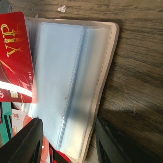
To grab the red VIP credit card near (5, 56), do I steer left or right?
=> Left
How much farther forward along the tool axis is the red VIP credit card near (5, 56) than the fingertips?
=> 0.058 meters
